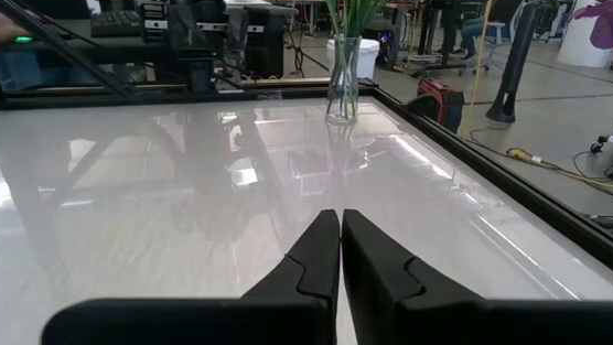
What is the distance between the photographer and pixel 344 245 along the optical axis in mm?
89

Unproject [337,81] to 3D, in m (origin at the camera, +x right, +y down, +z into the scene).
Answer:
(0.055, -0.160, 0.623)

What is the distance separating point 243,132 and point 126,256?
0.28m

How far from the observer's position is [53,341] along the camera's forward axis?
3.6 cm

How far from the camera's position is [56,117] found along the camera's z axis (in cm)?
55.7

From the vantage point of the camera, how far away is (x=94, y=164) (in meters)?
0.42

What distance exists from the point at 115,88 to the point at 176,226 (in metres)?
0.43

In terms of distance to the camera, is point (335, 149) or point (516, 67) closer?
point (335, 149)

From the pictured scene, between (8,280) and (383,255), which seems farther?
(8,280)

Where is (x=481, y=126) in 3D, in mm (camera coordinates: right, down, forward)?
(1387, -368, 2817)

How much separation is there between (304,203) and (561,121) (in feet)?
11.16

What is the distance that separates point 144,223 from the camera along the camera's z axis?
331 mm

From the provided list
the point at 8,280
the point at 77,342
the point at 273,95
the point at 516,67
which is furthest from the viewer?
the point at 516,67

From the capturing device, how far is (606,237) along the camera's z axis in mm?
330

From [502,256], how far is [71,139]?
0.54m

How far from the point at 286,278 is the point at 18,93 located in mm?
788

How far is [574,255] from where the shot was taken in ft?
1.06

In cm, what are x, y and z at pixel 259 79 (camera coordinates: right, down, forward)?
(-9.4, -18.6, 71.5)

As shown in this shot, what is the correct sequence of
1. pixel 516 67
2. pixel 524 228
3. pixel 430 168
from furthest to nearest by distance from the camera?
pixel 516 67
pixel 430 168
pixel 524 228

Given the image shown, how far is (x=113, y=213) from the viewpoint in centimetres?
34.1

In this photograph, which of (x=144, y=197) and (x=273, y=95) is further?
(x=273, y=95)

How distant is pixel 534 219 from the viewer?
0.37 meters

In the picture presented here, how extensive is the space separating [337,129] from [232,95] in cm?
23.3
